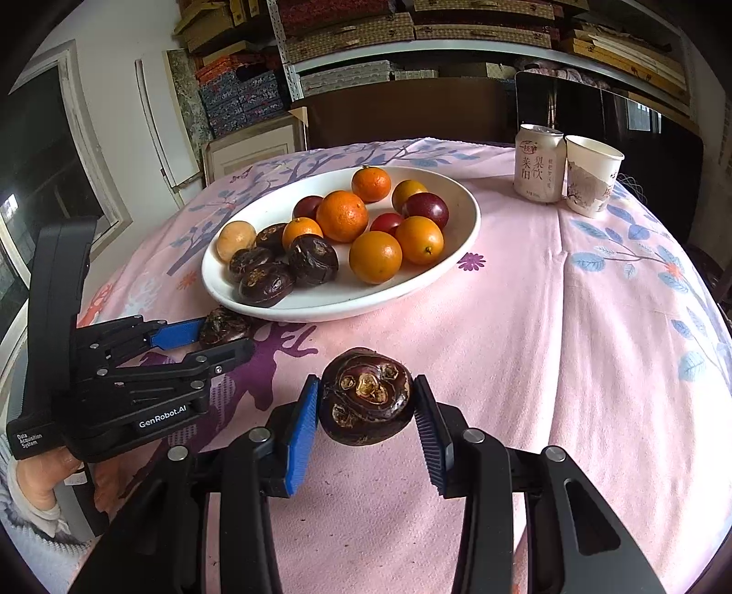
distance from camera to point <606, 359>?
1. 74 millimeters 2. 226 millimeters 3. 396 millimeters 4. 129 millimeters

4. 129 millimeters

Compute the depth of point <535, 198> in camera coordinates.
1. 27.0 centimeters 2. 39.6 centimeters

1. 27.0 centimeters

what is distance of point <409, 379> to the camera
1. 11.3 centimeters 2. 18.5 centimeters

1. 11.3 centimeters

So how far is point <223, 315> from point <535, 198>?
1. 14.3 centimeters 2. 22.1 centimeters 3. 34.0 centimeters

3. 34.0 centimeters

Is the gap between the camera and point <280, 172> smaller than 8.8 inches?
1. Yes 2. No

2. No

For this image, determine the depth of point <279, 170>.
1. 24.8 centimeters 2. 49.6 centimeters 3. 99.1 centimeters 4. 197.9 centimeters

2. 49.6 centimeters

